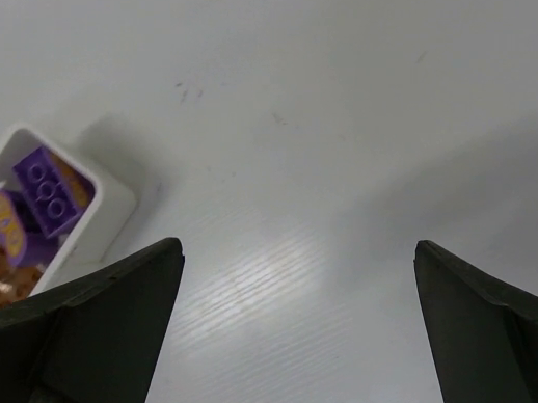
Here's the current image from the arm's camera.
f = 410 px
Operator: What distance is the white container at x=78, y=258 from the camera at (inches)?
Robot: roughly 11.6 inches
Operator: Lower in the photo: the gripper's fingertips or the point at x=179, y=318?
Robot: the point at x=179, y=318
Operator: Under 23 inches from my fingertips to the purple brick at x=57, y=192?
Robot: yes
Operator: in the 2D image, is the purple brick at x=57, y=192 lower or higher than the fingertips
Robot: higher
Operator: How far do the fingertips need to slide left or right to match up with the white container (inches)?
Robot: 6.5 inches left
